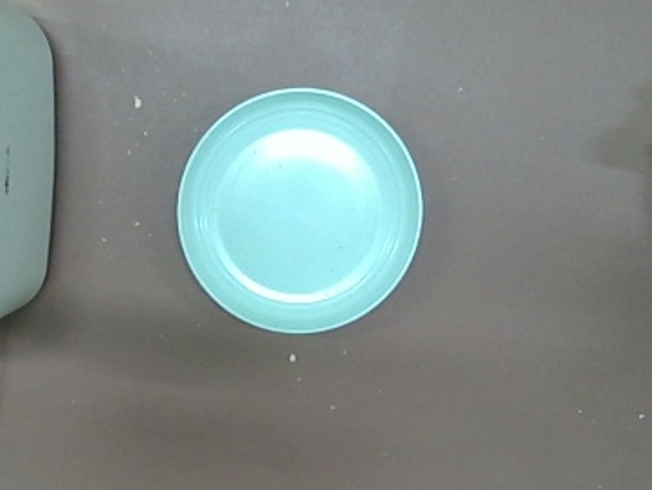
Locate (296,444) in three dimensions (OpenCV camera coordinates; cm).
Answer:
(-2.7, 18.1, 62.4)

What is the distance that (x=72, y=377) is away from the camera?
60.0 centimetres

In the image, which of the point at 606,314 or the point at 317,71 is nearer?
the point at 317,71

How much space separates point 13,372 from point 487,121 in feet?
1.522

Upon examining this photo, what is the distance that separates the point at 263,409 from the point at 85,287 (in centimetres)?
19.3

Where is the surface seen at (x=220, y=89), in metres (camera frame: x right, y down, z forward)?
(-0.088, -0.128, 0.584)

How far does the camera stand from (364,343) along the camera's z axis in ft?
2.026

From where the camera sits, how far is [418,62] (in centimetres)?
59.5

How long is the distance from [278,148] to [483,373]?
0.266 metres

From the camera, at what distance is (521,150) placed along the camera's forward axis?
61.0 centimetres

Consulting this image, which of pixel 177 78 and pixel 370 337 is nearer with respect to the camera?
pixel 177 78

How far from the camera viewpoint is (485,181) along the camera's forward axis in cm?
61.0

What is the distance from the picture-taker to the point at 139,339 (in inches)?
23.67

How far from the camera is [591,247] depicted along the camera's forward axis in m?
0.624

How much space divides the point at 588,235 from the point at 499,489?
0.239 meters

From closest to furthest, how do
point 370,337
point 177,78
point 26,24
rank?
point 26,24 < point 177,78 < point 370,337

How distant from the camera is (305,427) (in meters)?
0.622

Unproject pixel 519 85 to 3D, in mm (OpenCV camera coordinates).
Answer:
(154, -127, 604)

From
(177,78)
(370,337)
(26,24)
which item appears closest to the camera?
(26,24)

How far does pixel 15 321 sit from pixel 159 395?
5.71 inches

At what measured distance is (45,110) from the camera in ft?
1.758

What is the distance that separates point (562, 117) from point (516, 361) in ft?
0.680

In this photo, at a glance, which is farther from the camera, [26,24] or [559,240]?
[559,240]
